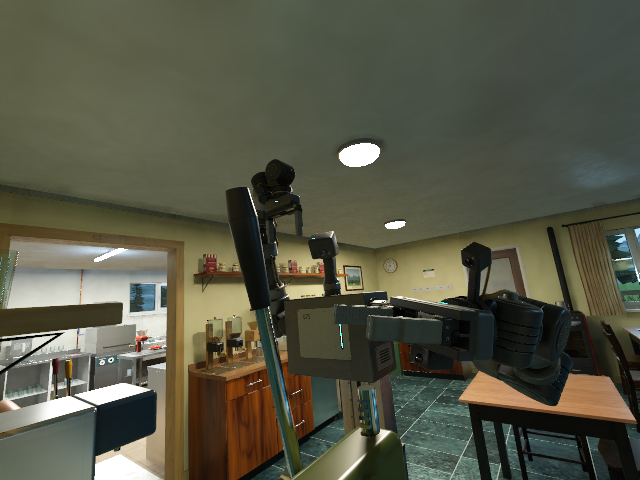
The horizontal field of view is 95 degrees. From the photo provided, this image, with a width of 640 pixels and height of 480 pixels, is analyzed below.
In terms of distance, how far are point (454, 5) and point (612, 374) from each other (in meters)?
5.313

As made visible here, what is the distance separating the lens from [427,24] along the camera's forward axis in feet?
3.587

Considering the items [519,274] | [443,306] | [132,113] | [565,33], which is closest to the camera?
[443,306]

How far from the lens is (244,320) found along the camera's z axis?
339.1cm

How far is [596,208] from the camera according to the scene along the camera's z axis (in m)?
4.275

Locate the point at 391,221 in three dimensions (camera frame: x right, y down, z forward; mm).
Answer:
(971, -251, 4004)

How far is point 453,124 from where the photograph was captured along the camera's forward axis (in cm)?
178.3

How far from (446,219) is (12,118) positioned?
4.368 m

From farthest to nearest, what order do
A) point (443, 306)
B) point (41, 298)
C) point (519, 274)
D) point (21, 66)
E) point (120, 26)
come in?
point (41, 298)
point (519, 274)
point (21, 66)
point (120, 26)
point (443, 306)

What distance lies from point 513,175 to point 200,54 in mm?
2767

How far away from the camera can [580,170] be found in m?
2.761

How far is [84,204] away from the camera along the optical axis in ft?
7.824

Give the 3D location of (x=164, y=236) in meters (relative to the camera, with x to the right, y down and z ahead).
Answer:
(-1.502, -0.034, 2.847)

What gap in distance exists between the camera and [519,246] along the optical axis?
15.719 ft

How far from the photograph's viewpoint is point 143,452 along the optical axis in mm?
3201

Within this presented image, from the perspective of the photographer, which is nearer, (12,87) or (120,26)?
(120,26)

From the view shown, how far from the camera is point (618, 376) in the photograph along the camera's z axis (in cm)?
396.9

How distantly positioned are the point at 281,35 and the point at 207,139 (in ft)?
2.699

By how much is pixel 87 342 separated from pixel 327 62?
6480mm

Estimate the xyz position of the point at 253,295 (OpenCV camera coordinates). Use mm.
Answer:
(-58, 48, 256)

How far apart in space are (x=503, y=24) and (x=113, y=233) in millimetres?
2923

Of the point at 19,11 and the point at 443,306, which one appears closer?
the point at 443,306

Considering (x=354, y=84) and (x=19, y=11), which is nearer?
(x=19, y=11)
